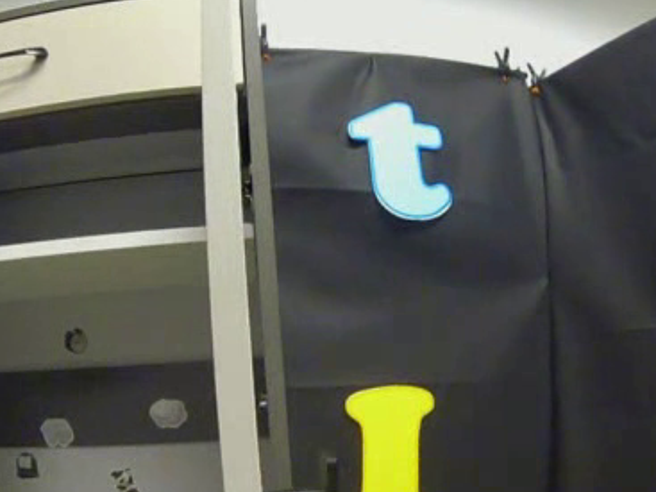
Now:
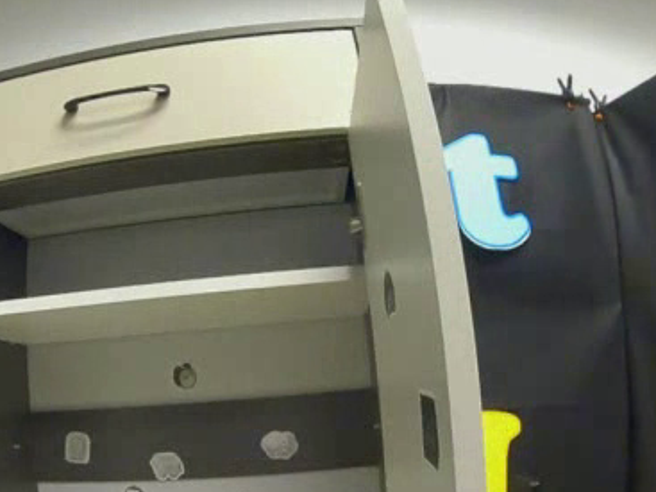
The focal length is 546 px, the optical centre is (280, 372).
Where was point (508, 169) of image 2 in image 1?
[432, 138]
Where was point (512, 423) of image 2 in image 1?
[424, 399]
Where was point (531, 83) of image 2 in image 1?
[465, 55]
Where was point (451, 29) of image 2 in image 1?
[385, 0]
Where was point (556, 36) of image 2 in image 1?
[496, 10]
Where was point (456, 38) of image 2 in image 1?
[389, 9]
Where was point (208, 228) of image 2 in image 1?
[100, 192]
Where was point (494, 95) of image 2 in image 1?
[424, 65]
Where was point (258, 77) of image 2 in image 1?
[146, 36]
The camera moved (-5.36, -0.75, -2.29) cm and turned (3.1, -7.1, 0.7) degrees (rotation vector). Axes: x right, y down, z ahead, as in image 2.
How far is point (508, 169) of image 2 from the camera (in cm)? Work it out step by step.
Match in image 1: (432, 138)
Lens distortion: too large to triangulate
Depth: about 85.5 cm
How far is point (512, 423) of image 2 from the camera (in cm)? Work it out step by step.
Match in image 1: (424, 399)
Lens distortion: too large to triangulate
Depth: about 85.3 cm
